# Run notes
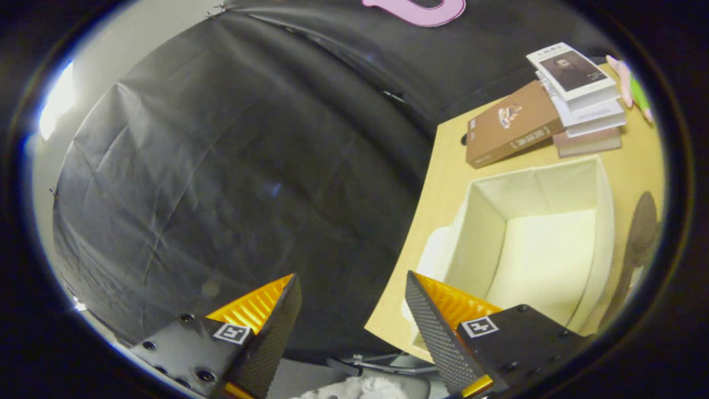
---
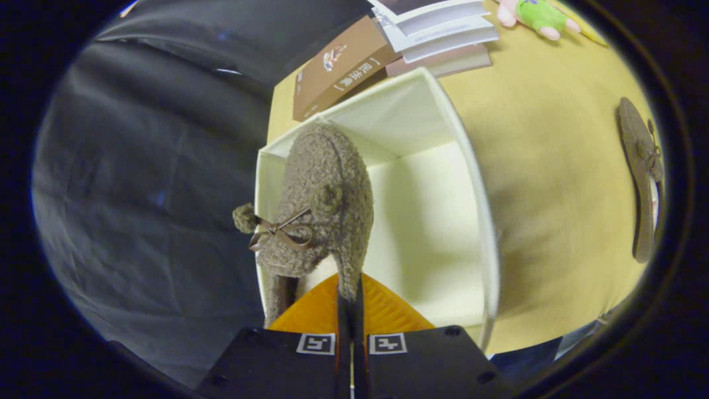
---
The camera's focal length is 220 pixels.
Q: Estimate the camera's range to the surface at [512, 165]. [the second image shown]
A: 0.218 m
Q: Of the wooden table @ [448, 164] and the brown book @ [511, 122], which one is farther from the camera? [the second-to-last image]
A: the wooden table
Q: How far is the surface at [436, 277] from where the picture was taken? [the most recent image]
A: 0.249 m
